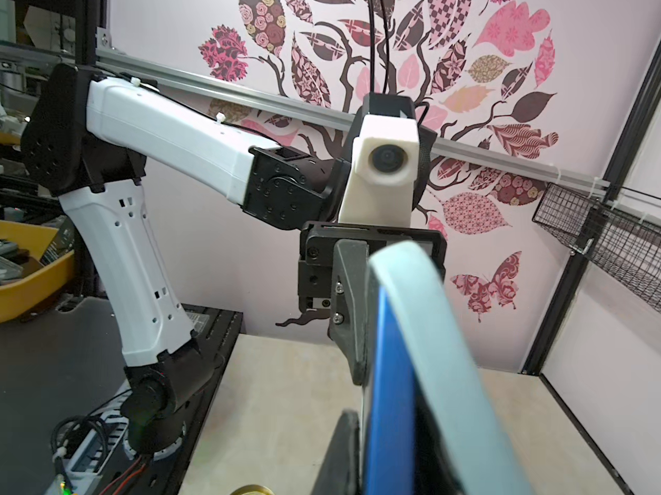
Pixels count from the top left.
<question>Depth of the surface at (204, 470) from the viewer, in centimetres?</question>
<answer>around 50.9 centimetres</answer>
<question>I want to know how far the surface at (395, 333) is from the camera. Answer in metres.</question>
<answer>around 0.063 metres</answer>
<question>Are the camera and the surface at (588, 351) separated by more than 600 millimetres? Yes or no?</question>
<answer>yes</answer>
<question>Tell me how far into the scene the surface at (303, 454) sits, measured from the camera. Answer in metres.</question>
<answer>around 0.548 metres</answer>
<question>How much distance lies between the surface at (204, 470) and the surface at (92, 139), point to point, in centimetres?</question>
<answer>around 40.1 centimetres</answer>
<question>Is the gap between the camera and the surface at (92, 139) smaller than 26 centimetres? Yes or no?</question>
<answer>no</answer>
